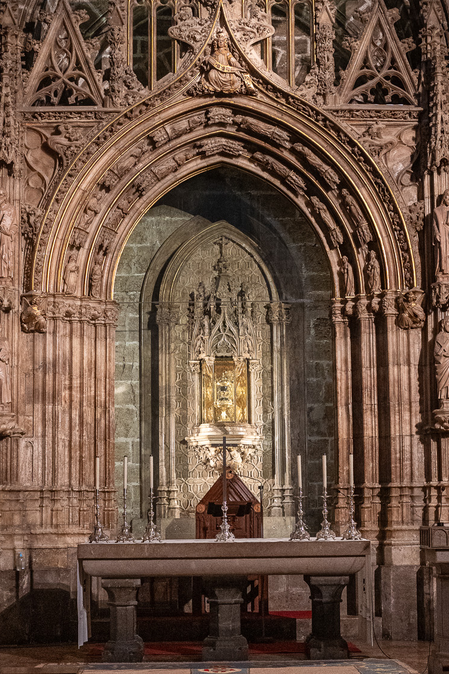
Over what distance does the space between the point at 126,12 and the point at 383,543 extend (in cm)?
718

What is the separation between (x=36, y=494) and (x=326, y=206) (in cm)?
502

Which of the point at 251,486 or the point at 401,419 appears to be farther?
the point at 251,486

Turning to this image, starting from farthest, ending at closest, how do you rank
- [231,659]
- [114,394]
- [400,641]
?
1. [114,394]
2. [400,641]
3. [231,659]

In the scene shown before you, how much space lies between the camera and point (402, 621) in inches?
508

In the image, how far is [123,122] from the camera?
45.3ft

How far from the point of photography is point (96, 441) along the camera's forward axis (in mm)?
13880

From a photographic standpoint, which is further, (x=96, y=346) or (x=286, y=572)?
(x=96, y=346)

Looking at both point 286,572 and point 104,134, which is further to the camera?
point 104,134

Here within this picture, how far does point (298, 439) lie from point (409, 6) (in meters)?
6.06

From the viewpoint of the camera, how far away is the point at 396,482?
13.3 m

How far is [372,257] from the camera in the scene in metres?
13.9

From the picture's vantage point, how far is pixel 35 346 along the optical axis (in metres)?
13.6

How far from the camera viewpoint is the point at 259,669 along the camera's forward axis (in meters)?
9.93

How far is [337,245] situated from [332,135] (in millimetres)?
1375

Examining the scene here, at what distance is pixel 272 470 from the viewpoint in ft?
53.0

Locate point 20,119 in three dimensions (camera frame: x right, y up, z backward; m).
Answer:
(-2.43, 2.59, -13.59)

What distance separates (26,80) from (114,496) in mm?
5210

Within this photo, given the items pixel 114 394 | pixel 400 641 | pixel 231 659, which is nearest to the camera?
pixel 231 659

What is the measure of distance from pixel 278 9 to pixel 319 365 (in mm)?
5091

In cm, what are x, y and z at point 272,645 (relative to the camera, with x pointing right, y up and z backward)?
(51, -328, -1199)

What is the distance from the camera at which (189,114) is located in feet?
46.2

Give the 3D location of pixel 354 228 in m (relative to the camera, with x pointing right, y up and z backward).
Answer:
(1.61, 1.35, -14.05)
